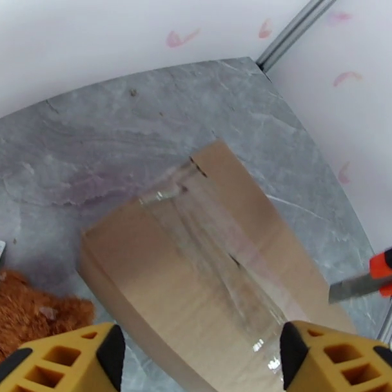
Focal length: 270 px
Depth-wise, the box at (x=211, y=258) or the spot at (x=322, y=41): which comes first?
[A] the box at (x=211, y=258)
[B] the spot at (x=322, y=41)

A

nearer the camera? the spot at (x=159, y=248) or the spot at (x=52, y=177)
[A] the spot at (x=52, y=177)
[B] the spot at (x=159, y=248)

B

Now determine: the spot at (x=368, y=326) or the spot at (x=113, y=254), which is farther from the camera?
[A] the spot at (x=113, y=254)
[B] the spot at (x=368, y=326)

B

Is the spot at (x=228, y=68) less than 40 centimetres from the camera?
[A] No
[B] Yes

A

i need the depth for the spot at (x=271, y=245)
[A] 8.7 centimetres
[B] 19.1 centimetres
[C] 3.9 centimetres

B

